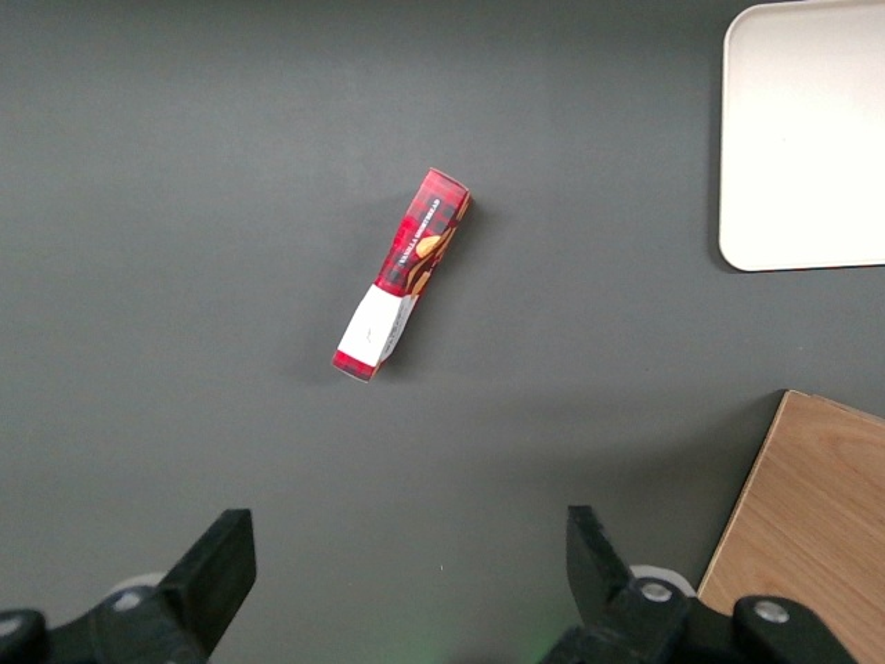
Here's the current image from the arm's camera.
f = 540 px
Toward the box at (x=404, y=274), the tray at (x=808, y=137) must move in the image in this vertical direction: down.
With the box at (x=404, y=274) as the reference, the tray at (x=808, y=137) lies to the right in the picture.
